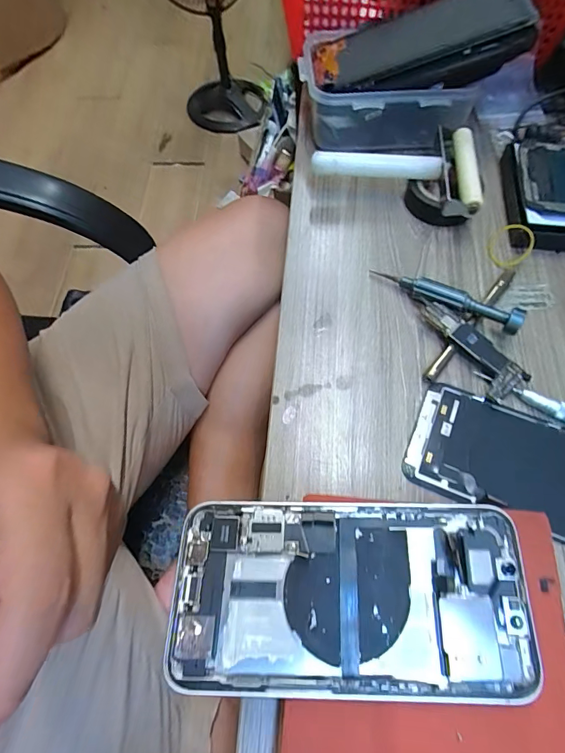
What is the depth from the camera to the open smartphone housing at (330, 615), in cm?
16.7
